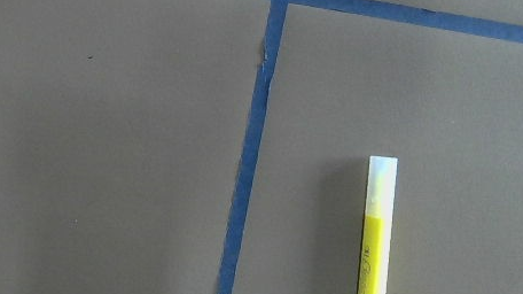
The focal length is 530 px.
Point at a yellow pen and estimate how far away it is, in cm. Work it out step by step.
Pixel: (372, 271)
Edge pixels: (359, 268), (386, 270)
Apparent size = sqrt((386 - 359)**2 + (270 - 268)**2) = 27 px
Real size ~ 1.6 cm
Depth = focal length * real size / apparent size = 530 * 1.6 / 27 = 31.4 cm
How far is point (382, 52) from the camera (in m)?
0.32
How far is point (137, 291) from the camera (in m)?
0.33
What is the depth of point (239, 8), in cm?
32.9
